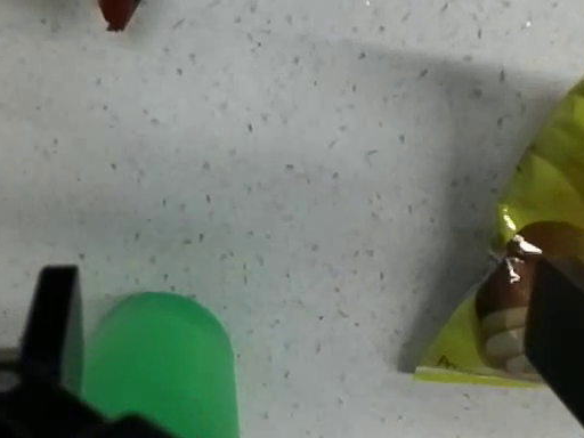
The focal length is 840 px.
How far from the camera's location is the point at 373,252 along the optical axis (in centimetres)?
31.9

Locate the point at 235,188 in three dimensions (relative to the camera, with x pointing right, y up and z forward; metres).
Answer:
(-0.021, 0.011, 0.311)

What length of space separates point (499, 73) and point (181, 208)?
12.0 cm

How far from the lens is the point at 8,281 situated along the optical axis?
323 millimetres

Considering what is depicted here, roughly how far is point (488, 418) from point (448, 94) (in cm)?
12.9

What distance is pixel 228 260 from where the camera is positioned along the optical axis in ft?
1.05

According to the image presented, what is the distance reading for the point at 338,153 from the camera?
0.31m

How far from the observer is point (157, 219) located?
0.31m

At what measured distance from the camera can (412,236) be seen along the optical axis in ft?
1.04

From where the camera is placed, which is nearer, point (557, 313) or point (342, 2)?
point (557, 313)

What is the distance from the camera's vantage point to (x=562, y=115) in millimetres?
254

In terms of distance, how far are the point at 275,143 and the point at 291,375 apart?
0.10m

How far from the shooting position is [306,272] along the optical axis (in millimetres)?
322

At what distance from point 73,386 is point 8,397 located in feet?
0.09

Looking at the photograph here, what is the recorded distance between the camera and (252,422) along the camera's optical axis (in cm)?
34.5

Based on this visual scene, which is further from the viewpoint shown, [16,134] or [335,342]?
[335,342]

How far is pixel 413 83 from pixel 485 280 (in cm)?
7.1

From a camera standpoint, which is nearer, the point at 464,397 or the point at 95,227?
the point at 95,227

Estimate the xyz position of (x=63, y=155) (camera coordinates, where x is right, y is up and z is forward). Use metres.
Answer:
(-0.086, 0.024, 0.306)

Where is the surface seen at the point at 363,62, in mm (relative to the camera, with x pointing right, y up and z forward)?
(24, 54, 296)

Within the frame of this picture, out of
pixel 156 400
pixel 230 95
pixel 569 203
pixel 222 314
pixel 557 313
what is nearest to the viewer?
pixel 557 313

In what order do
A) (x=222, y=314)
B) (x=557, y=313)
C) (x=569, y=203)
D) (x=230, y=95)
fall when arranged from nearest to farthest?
(x=557, y=313) → (x=569, y=203) → (x=230, y=95) → (x=222, y=314)

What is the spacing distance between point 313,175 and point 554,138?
0.08m
